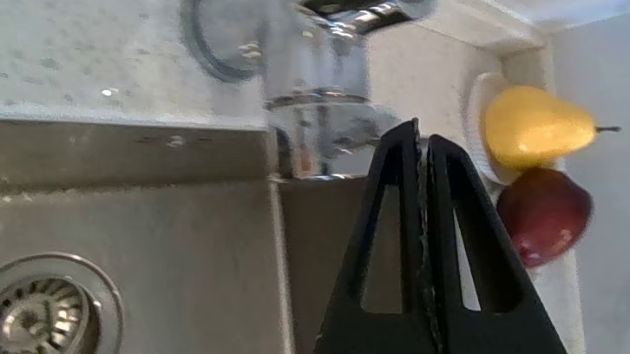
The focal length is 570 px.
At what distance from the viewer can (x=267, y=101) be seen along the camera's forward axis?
25.6 cm

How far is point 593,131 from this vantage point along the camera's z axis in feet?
1.579

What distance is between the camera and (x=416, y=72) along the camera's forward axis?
449mm

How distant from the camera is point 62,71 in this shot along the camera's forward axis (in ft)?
0.777

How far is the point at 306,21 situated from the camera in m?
0.252

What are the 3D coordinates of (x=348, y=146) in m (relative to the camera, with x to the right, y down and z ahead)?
(0.015, -0.013, 0.241)

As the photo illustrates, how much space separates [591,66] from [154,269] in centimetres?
44.5

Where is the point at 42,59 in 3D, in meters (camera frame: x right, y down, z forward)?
(-0.107, -0.047, 0.232)

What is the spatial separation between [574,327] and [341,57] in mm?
419

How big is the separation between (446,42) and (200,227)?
28.1 centimetres

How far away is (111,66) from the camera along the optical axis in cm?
25.5

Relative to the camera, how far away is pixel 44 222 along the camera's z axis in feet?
1.422

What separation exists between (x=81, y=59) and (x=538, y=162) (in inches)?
15.46

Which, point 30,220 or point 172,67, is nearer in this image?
point 172,67

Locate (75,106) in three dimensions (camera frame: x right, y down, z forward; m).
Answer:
(-0.097, -0.029, 0.239)

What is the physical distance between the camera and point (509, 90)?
519 mm

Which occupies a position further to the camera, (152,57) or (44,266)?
(44,266)

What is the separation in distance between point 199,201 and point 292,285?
0.137m

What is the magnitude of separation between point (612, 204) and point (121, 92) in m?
0.452

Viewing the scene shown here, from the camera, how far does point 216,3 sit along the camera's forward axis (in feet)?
0.935

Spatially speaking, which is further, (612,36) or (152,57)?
(612,36)
